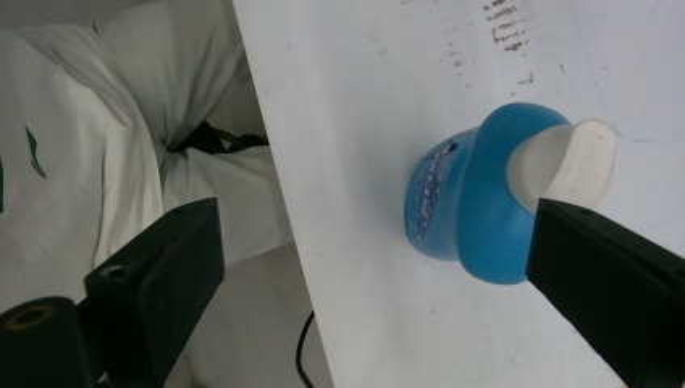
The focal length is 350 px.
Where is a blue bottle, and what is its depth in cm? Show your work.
Position in the image: (467, 222)
Edge pixels: (459, 259), (501, 107)
Apparent size = √((501 − 459)² + (259 − 107)²) = 158 px
Actual size ≈ 7.2 cm
Depth = focal length × actual size ÷ apparent size = 350 × 7.2 ÷ 158 = 15.9 cm
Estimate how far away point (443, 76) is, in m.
0.319
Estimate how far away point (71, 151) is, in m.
0.363
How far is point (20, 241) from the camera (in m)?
0.320
